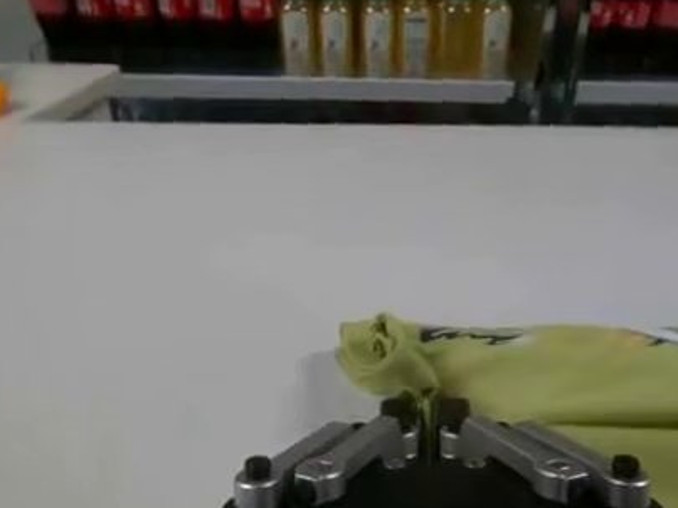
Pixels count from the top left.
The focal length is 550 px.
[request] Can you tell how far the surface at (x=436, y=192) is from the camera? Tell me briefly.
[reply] Depth: 41.0 centimeters.
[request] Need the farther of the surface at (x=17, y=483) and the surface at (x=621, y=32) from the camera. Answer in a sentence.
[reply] The surface at (x=621, y=32) is more distant.
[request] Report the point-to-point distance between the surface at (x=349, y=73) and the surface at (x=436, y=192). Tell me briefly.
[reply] Best guess: 68.3 centimeters.
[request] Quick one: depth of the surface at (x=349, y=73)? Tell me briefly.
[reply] Approximately 102.8 centimeters.
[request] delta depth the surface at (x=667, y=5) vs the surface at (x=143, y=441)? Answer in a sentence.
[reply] The surface at (x=667, y=5) is 72.0 centimeters farther back.
